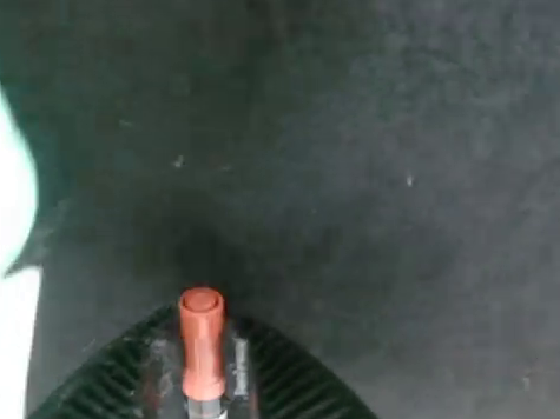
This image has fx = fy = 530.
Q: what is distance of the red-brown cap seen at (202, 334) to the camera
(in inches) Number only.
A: 4.7
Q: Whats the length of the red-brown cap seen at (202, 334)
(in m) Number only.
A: 0.028
